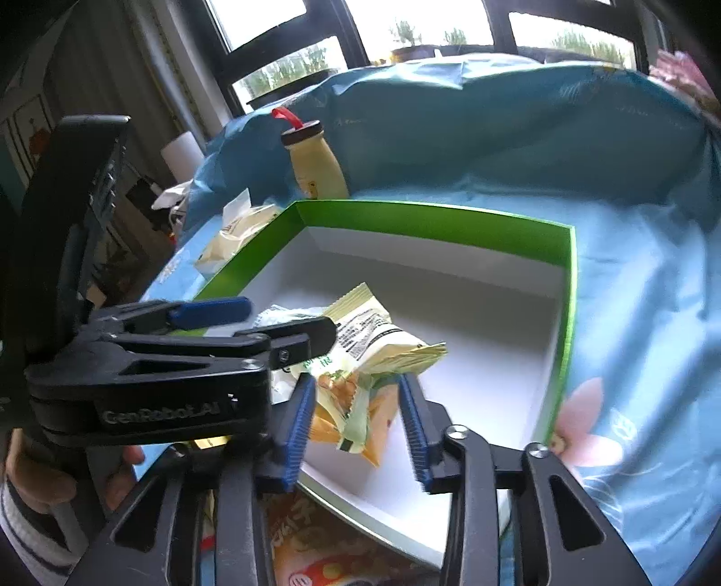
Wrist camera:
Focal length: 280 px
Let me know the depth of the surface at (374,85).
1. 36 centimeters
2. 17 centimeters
1.
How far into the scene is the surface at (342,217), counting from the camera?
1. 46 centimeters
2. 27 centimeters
2.
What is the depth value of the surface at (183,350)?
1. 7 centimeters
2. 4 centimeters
1.
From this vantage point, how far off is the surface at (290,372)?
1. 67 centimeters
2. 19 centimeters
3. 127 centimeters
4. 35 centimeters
2.
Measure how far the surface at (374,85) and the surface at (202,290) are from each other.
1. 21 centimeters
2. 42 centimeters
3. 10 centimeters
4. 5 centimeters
2.
